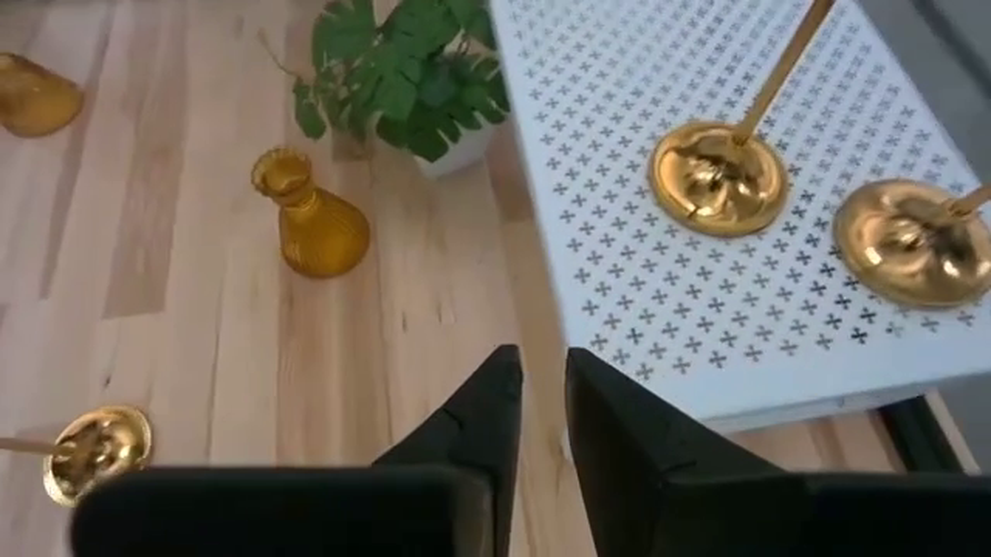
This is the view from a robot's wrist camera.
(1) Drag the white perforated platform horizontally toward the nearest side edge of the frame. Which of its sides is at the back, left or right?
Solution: Left.
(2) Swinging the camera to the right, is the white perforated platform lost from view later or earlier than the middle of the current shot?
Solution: Later.
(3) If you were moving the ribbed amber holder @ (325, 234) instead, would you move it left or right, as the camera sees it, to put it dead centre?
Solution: Right.
